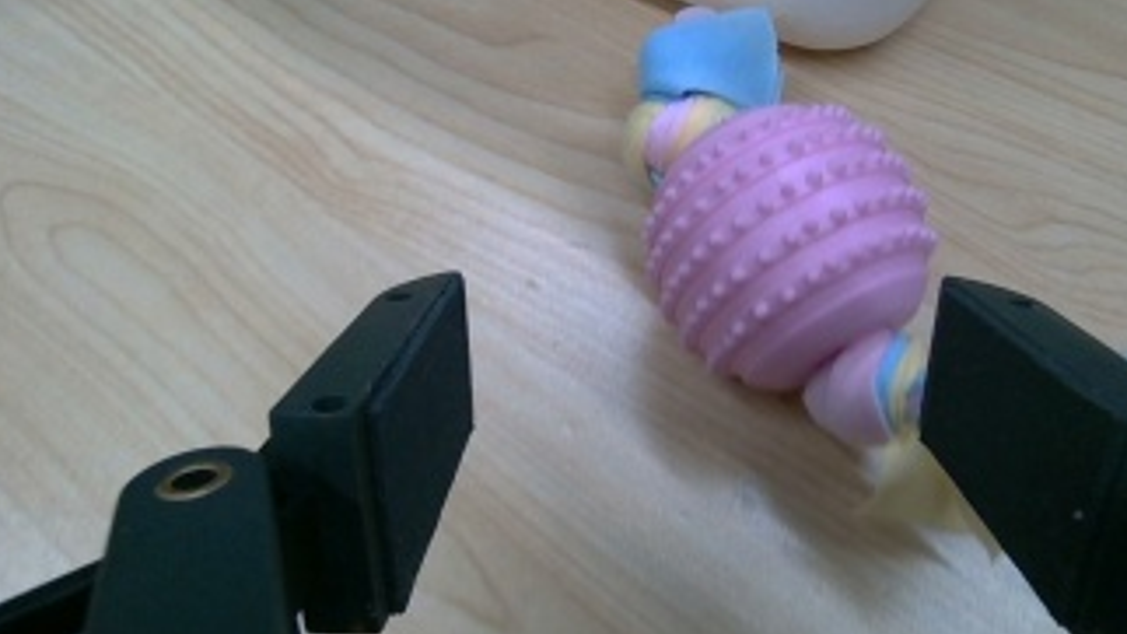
Compute the depth of the pink spiky bone toy at pixel (789, 232) in camera coordinates.
A: 5.9 cm
B: 13.0 cm
B: 13.0 cm

Am I right that the pink spiky bone toy at pixel (789, 232) is wider than 10 cm?
A: Yes
B: No
B: No

